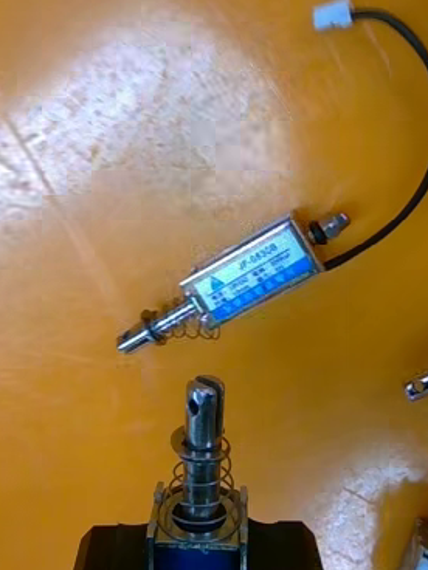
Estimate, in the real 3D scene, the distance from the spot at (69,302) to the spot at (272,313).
Around 52 mm.

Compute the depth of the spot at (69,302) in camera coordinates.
Around 157 mm.

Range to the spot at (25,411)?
Around 167 mm.

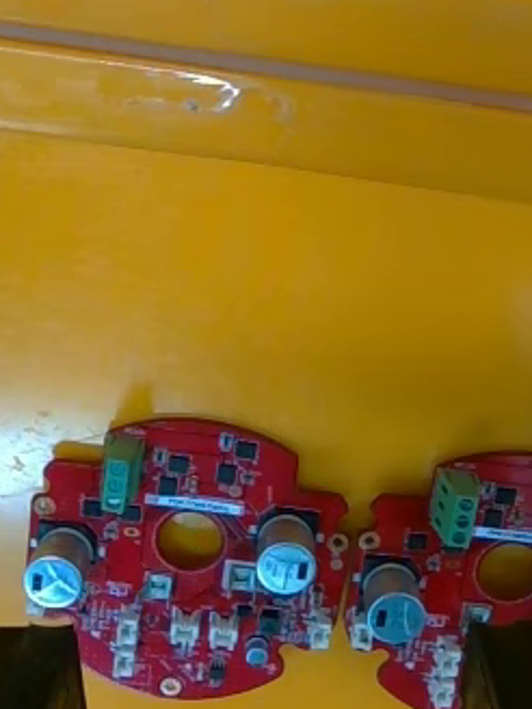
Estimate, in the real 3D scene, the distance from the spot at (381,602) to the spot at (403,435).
Around 44 mm.

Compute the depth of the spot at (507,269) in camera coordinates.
Around 214 mm.

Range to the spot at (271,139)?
Around 135 mm.

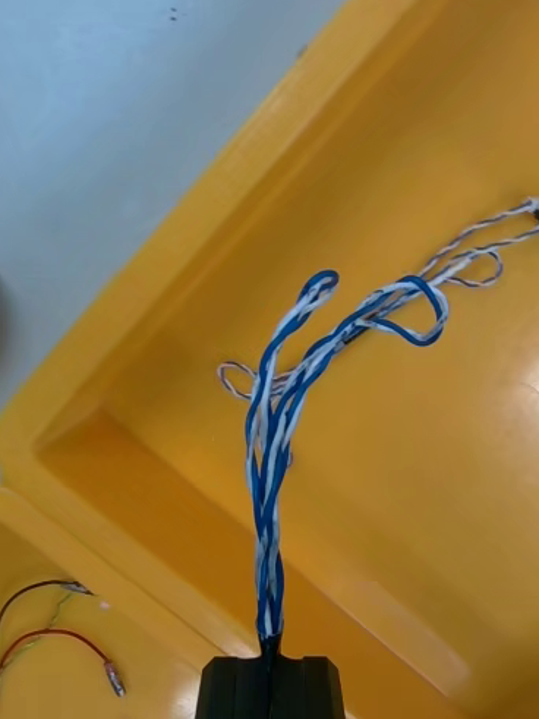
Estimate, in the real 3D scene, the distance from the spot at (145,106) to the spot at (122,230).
Around 54 mm.

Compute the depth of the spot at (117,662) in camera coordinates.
Around 310 mm.

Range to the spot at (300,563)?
Around 296 mm.

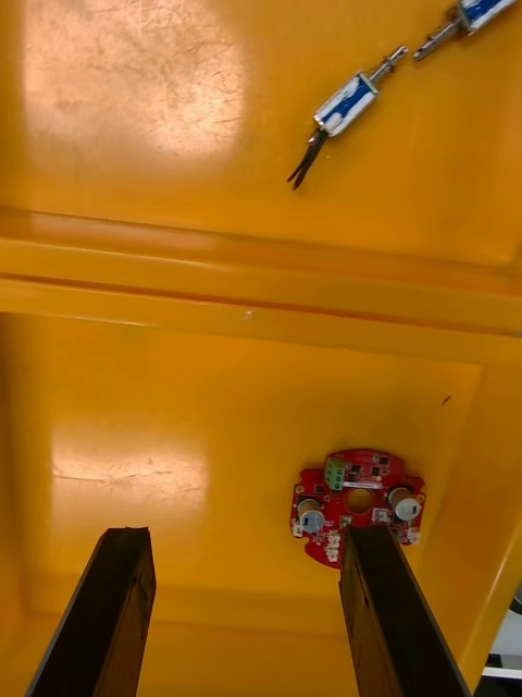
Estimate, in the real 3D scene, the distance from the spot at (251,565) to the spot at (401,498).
Around 125 mm.

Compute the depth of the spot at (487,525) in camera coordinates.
Around 250 mm.

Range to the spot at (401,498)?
Around 277 mm.

